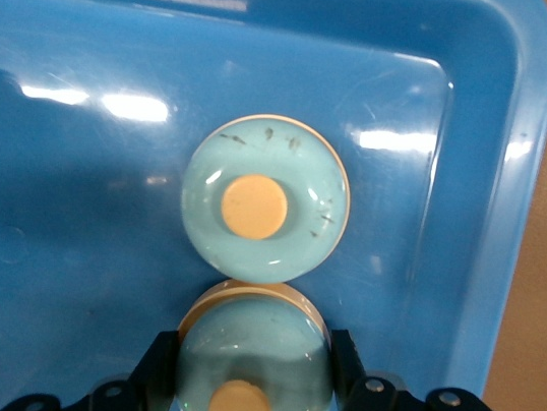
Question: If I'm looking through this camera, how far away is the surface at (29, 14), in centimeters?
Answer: 16.2 cm

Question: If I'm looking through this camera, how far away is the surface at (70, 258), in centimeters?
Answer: 17.1 cm

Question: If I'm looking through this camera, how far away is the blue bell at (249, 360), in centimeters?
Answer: 13.0 cm

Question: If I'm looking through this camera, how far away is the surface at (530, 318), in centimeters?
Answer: 16.0 cm

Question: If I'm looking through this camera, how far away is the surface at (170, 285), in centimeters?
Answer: 16.9 cm

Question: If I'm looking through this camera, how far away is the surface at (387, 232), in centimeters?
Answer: 15.9 cm

